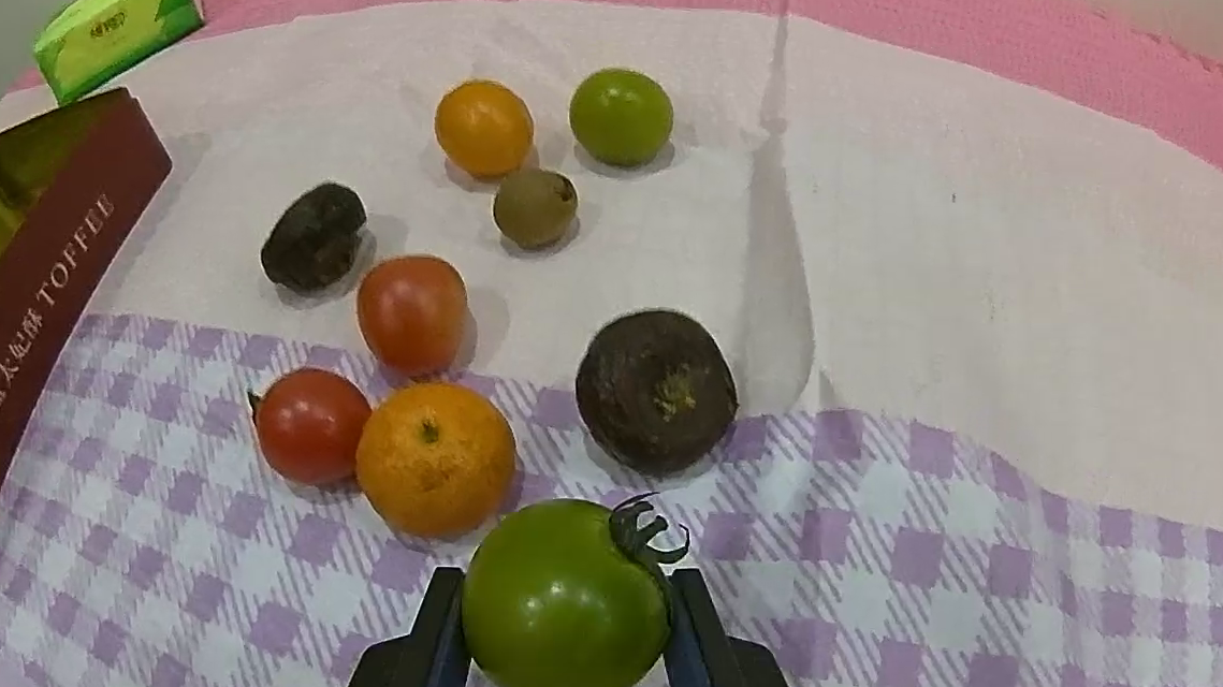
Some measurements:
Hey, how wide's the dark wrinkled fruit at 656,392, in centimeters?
4 cm.
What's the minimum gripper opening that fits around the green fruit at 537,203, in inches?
1 in.
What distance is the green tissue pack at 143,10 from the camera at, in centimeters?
34 cm.
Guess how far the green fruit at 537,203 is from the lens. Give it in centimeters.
20 cm.
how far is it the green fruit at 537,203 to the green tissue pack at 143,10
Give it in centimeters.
41 cm.
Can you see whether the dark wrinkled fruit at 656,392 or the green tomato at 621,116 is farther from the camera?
The green tomato.
